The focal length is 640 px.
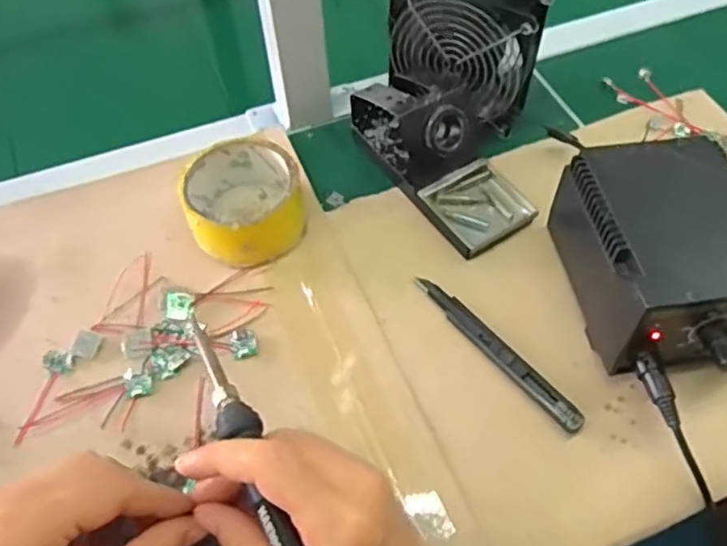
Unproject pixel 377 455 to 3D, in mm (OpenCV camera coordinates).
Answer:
(10, 117, 406)

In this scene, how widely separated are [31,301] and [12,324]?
2.0 centimetres

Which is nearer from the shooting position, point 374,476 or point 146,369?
point 374,476

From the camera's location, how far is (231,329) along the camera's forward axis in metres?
0.449

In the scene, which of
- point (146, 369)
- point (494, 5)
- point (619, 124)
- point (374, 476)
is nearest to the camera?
point (374, 476)

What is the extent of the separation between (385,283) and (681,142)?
9.17 inches

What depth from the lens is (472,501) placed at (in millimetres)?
382

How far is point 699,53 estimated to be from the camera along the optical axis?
2.026 feet

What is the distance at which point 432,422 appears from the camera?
414 mm

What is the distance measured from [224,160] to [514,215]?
0.230 meters

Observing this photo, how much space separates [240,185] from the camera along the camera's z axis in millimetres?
528

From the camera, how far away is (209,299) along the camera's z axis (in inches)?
18.37

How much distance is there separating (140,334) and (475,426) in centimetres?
23.6

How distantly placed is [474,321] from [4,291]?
1.111ft

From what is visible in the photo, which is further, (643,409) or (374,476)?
(643,409)

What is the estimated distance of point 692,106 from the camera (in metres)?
0.557

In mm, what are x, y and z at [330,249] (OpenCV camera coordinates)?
(-23, -18, 490)

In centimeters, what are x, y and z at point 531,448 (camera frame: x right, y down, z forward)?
(10.7, 11.1, 39.6)

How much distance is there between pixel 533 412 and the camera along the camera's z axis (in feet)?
1.340

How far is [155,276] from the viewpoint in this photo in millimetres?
474

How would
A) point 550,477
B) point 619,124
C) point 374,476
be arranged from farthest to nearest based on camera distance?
point 619,124 > point 550,477 > point 374,476

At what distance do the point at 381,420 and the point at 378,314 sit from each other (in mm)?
78

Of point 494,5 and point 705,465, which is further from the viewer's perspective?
point 494,5
